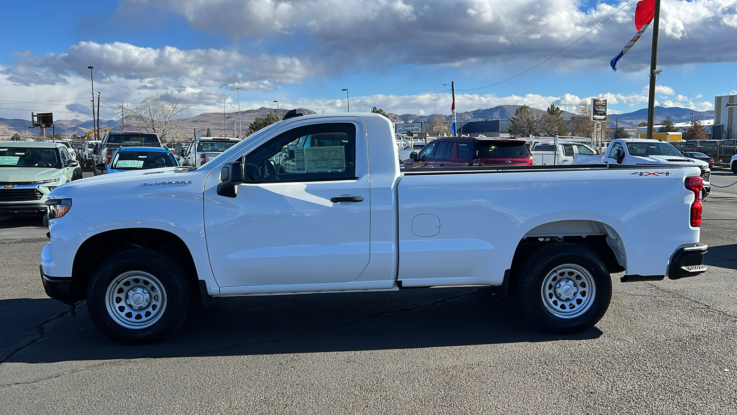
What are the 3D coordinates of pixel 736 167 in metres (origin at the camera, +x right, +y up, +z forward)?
(21.04, 2.30, 32.06)

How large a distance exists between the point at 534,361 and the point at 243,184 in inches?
112

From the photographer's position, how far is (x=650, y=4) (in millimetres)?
21016

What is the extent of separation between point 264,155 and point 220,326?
1.82 meters

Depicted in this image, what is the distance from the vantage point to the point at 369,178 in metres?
4.91

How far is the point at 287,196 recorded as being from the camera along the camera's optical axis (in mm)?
4805

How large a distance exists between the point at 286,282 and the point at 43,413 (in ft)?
6.55

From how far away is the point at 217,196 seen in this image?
482 cm

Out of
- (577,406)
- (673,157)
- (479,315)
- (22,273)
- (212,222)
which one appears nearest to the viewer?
(577,406)

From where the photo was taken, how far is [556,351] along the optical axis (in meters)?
4.81

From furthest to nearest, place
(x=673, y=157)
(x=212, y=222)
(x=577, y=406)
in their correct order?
(x=673, y=157) > (x=212, y=222) > (x=577, y=406)

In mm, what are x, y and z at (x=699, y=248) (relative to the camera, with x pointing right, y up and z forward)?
(3029, -377, 5129)

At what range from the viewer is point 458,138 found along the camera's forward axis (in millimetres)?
15469

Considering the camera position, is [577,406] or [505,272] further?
[505,272]

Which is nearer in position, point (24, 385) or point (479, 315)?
point (24, 385)

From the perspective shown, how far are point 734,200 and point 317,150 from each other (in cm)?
1655

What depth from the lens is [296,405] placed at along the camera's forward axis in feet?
12.5

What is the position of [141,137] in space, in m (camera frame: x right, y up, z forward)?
(-9.11, 2.82, 22.53)

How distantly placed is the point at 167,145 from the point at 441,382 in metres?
41.1

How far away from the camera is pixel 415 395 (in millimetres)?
3949

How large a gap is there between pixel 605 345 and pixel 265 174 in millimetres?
3357

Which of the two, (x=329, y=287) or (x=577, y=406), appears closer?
(x=577, y=406)

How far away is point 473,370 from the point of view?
4391 millimetres
